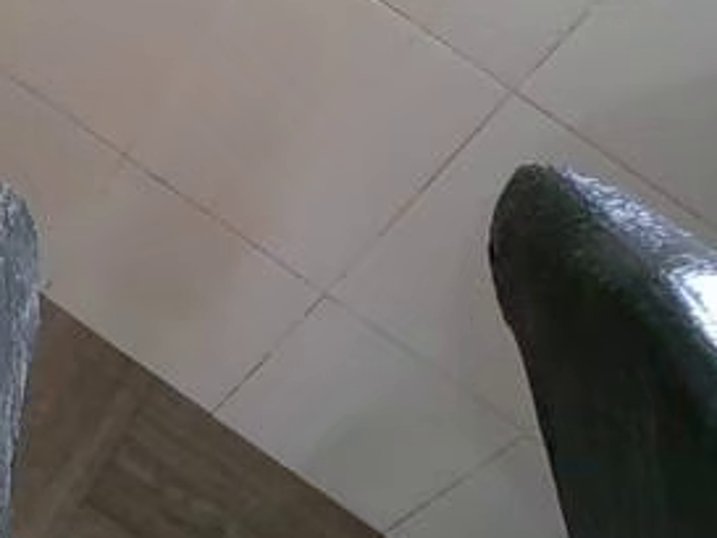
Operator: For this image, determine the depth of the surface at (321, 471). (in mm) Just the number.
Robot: 986
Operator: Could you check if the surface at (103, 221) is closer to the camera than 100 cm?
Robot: yes
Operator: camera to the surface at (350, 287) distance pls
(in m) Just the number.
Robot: 0.837
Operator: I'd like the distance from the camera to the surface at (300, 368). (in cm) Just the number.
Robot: 91.1
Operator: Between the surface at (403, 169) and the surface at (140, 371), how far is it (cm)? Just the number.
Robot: 35.0
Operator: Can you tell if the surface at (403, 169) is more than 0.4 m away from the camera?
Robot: yes
